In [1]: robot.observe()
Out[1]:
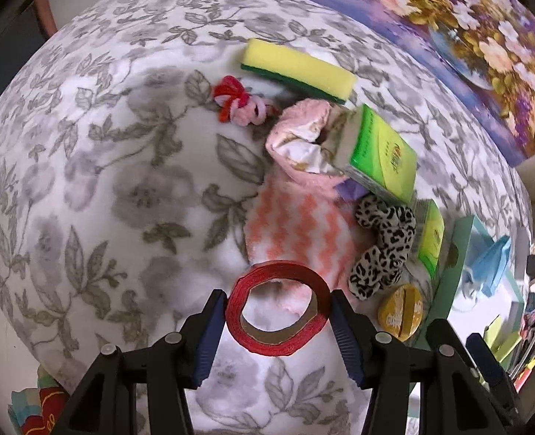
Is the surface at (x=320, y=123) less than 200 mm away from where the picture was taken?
yes
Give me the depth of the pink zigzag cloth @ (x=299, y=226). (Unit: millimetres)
roughly 145 mm
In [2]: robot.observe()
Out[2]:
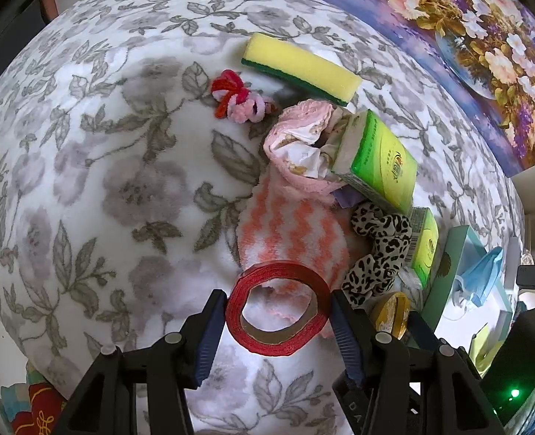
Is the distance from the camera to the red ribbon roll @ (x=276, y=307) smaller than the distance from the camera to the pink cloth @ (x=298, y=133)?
no
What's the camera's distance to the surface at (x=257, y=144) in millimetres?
roughly 176 mm
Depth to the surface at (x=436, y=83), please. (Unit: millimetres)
roughly 275 mm
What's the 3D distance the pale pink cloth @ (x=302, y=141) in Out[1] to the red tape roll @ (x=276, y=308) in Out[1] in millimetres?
roughly 117 mm
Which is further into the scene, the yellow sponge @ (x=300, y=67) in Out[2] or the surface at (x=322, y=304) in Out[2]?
the yellow sponge @ (x=300, y=67) in Out[2]
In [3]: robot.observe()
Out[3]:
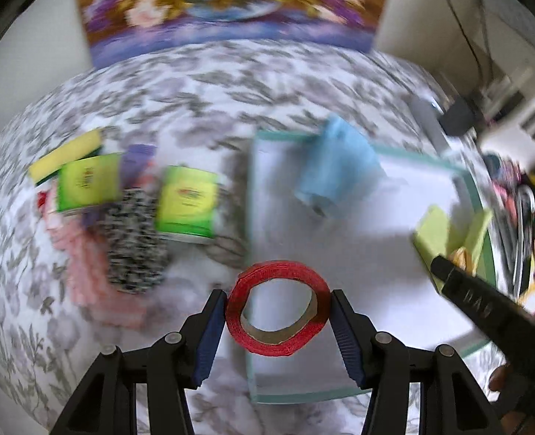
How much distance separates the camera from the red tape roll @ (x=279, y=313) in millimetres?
roughly 172 mm
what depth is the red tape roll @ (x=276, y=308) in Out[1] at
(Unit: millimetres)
roughly 157 mm
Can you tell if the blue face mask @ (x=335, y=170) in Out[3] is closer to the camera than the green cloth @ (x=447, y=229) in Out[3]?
yes
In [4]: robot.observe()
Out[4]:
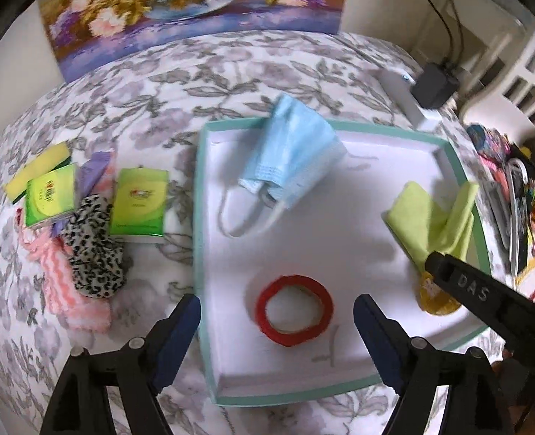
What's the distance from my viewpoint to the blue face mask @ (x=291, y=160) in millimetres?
roughly 162 mm
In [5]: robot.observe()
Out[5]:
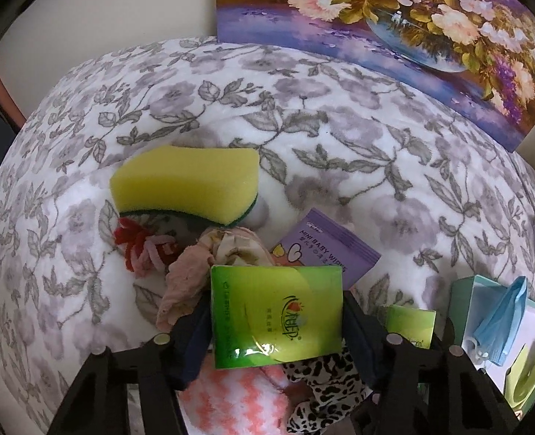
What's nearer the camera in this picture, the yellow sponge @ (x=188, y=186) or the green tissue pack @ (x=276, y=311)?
the green tissue pack
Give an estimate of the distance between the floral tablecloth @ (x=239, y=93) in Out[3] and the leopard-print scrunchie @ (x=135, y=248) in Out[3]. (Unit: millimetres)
roughly 225 mm
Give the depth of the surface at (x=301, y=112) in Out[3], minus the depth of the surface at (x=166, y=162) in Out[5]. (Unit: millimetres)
119 mm
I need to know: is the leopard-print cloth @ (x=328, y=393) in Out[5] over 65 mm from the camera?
yes
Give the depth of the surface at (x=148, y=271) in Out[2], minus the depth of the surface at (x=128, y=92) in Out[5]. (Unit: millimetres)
-103 mm
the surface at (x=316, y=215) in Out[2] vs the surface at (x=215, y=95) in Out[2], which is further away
the surface at (x=215, y=95) in Out[2]
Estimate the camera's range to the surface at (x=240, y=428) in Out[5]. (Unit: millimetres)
roughly 96 mm
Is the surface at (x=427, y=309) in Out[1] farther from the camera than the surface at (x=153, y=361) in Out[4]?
yes
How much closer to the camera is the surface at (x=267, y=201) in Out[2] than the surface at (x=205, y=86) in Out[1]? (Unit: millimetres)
33 mm
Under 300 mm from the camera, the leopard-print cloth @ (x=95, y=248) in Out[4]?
yes
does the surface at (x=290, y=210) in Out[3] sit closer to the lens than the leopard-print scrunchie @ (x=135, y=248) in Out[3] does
no
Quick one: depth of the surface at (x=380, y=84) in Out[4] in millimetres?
roughly 276 mm
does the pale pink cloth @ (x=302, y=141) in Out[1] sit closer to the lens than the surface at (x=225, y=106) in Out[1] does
yes
